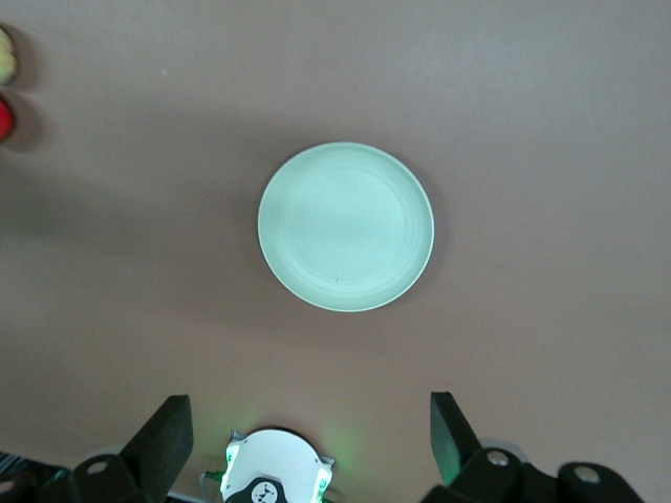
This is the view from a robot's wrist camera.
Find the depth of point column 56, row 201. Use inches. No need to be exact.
23 inches.
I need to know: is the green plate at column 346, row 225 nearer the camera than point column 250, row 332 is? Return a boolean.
True
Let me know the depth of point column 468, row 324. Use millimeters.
566 millimeters.
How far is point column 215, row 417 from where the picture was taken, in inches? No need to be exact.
27 inches.
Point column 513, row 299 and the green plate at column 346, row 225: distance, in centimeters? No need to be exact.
24 centimeters.
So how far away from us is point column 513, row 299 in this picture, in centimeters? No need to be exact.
54 centimeters.
